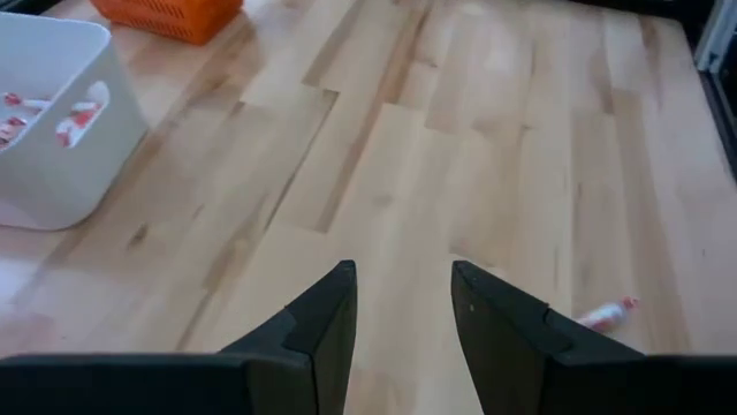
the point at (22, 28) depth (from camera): 10.9 inches
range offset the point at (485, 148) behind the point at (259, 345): 10.7 inches
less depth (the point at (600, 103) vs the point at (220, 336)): The point at (220, 336)
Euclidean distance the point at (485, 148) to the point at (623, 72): 8.5 inches
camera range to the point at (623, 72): 16.1 inches
